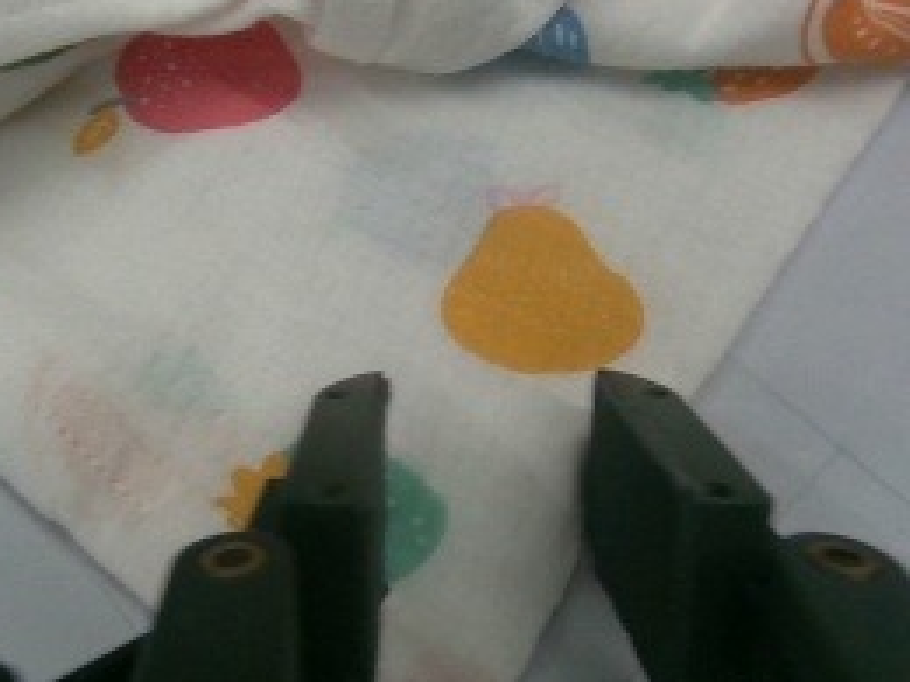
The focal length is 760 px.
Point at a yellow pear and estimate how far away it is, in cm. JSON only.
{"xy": [540, 295], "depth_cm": 12.5}
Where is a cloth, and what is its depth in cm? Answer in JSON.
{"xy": [257, 271], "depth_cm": 13.0}
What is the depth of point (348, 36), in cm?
12.6
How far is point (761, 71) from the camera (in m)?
0.139
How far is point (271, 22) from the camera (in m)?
0.145
